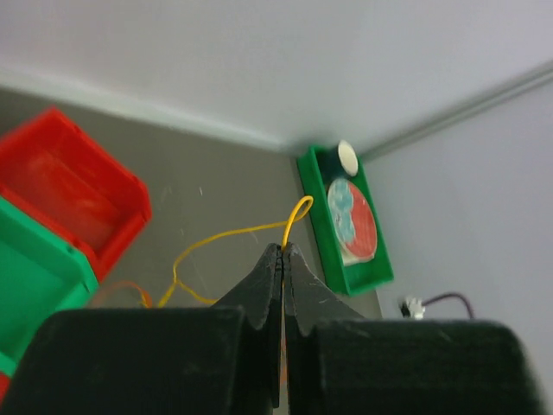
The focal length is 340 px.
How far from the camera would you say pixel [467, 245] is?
855 mm
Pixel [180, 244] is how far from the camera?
552 mm
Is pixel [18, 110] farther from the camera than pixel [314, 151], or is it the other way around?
Pixel [314, 151]
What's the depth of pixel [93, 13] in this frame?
399 mm
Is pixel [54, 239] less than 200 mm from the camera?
No
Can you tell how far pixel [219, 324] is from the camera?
34 mm
